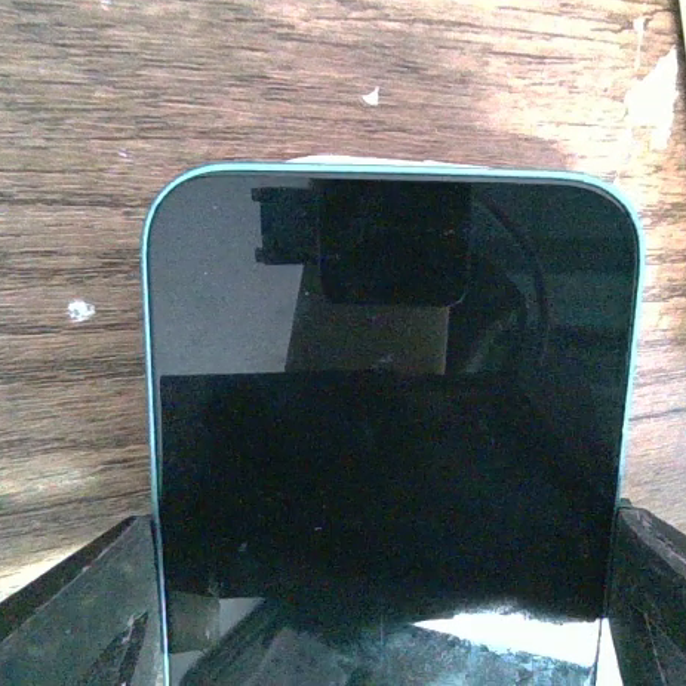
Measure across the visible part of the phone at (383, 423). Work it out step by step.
Physical size ≈ 6.9 cm
Endpoints: (151, 423), (624, 423)
Size in pixels = 624 - 151 = 473 px
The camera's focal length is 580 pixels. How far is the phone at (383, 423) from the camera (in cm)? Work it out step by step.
Distance from the camera = focal length × physical size / size in pixels = 580 × 6.9 / 473 = 8.5 cm
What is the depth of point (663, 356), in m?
0.149
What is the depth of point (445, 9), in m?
0.101
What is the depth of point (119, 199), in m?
0.089
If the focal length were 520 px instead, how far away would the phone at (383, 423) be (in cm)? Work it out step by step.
Distance from the camera = focal length × physical size / size in pixels = 520 × 6.9 / 473 = 7.6 cm
